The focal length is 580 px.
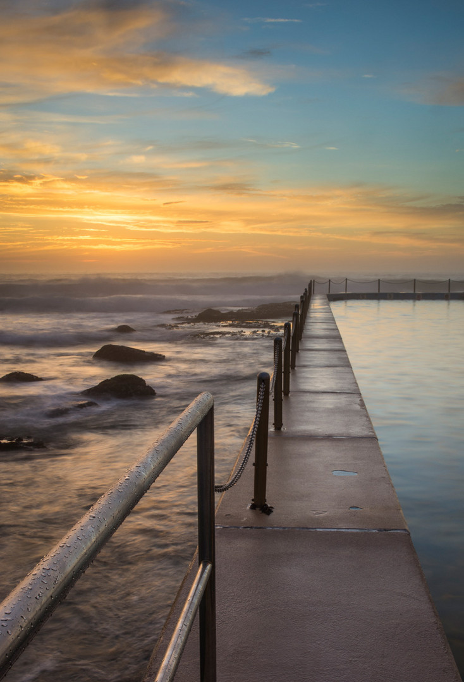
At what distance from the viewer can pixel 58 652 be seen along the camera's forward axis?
13.7 feet

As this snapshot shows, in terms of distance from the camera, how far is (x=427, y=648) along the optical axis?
8.59 ft

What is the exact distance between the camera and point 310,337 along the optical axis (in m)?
15.4

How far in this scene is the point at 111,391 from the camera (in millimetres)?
14242

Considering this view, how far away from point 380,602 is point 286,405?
15.5 ft

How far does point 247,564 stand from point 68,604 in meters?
2.33

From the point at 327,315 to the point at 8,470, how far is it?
53.0 feet

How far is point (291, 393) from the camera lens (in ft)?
27.5

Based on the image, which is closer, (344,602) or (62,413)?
(344,602)

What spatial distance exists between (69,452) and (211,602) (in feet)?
29.0

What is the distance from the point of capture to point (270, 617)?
283 centimetres

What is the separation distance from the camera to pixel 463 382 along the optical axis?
11750mm

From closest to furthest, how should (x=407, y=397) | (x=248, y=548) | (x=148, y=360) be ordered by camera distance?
1. (x=248, y=548)
2. (x=407, y=397)
3. (x=148, y=360)

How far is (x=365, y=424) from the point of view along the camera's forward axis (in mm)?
6645

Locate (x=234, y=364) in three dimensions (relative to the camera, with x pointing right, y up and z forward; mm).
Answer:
(106, -885, 21516)

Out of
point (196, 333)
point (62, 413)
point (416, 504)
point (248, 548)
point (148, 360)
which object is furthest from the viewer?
point (196, 333)

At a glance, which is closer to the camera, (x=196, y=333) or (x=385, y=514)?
(x=385, y=514)

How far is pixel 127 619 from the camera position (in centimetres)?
457

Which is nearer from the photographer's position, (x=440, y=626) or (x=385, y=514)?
(x=440, y=626)

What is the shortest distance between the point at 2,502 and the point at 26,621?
25.6 feet

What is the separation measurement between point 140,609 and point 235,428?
259 inches

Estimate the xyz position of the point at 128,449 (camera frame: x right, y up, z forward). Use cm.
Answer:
(-188, -197, 1049)

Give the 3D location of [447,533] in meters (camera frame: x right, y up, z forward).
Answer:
(1.88, -1.68, 5.03)
